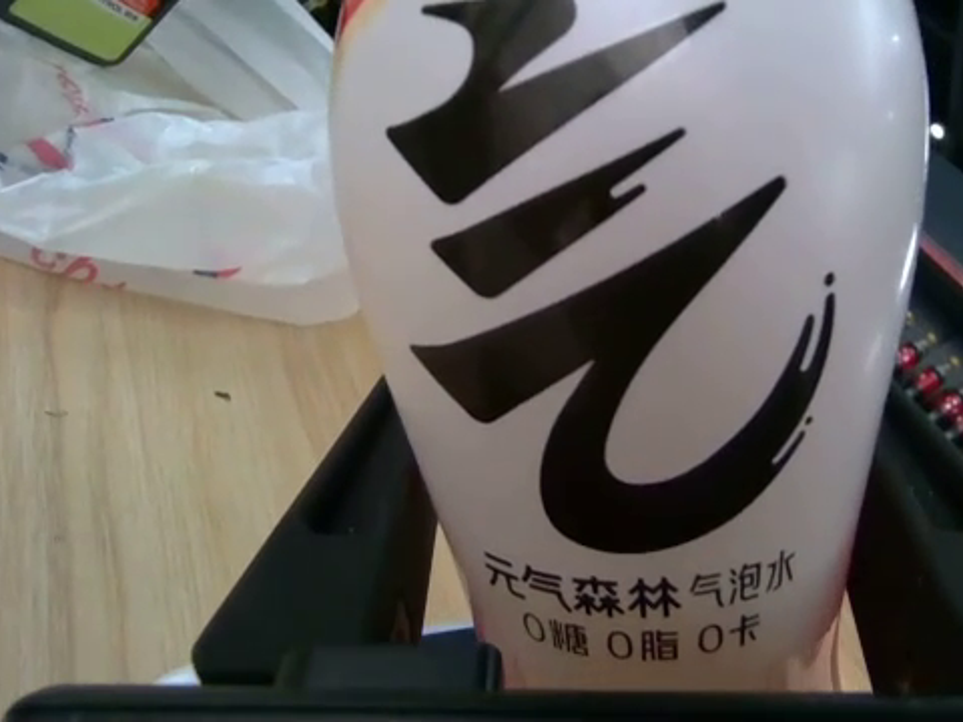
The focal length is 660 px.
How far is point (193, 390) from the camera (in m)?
0.214
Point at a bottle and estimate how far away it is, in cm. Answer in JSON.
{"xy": [628, 169], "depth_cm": 5.8}
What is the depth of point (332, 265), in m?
0.266
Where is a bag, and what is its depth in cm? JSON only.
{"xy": [209, 207], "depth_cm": 20.8}
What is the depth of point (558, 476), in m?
0.072
